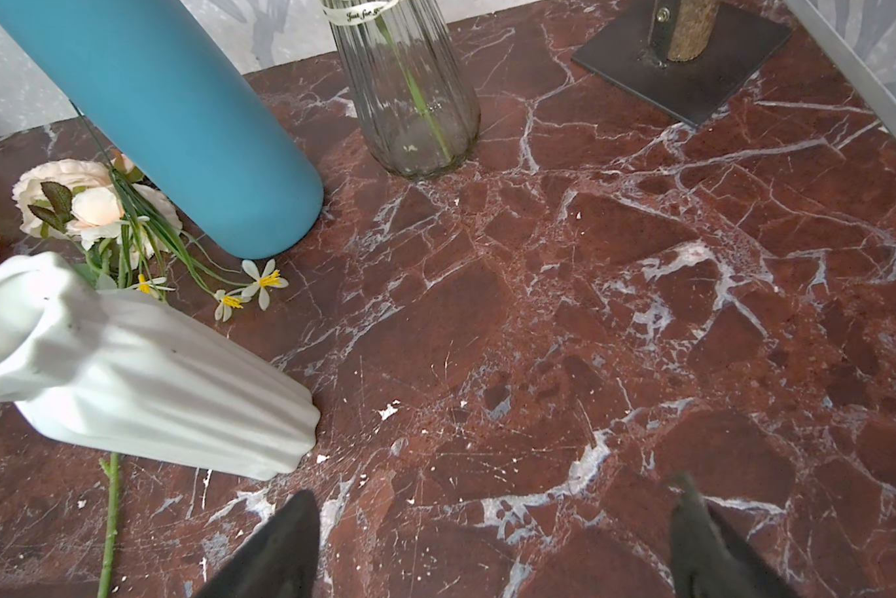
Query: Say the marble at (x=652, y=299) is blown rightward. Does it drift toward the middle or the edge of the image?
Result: The edge
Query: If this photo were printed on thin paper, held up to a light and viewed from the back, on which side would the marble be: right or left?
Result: Left
